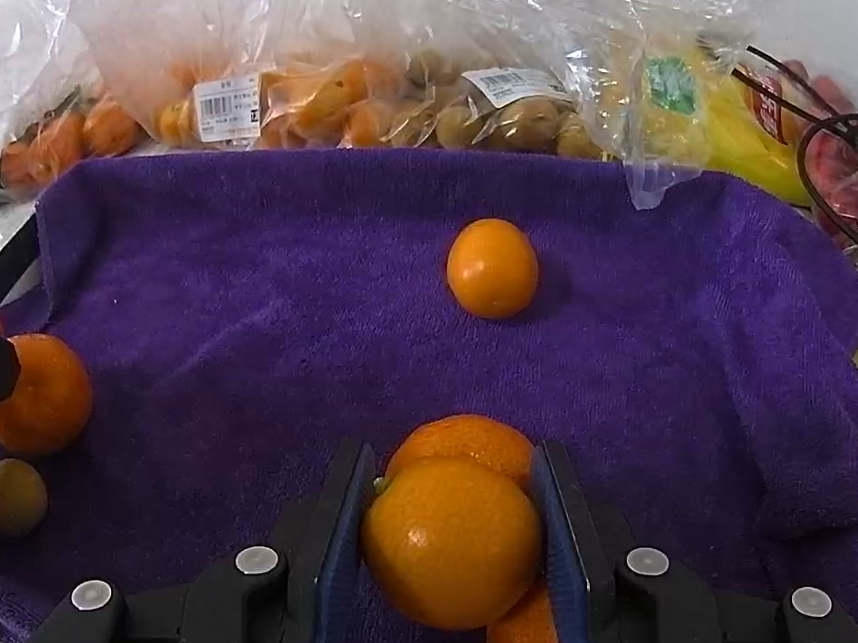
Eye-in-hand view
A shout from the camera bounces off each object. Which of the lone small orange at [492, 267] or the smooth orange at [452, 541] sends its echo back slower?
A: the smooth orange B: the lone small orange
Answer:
B
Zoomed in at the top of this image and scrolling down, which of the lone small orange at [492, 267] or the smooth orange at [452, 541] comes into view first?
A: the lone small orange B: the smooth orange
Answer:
A
